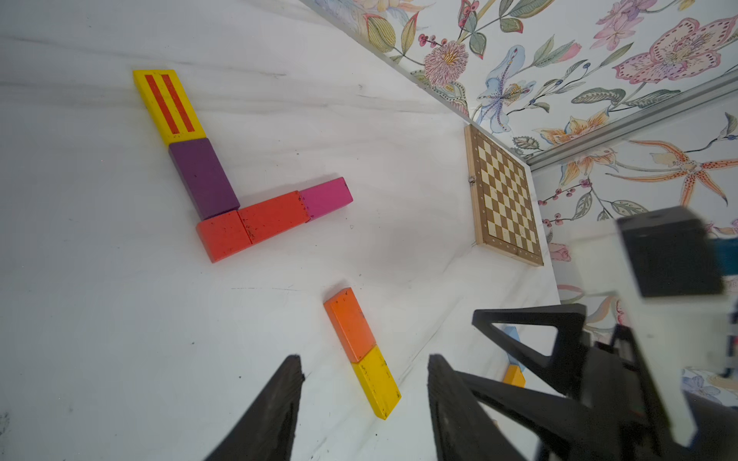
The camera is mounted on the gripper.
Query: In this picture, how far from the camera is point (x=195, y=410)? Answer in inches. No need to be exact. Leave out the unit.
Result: 7
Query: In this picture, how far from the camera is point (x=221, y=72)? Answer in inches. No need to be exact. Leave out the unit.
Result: 10
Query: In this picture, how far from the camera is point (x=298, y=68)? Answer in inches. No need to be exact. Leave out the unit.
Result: 12
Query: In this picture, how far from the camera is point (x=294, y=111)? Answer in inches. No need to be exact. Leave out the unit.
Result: 11
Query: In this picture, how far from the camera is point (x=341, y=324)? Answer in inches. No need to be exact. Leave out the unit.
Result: 10
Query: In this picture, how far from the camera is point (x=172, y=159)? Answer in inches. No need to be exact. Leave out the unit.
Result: 8
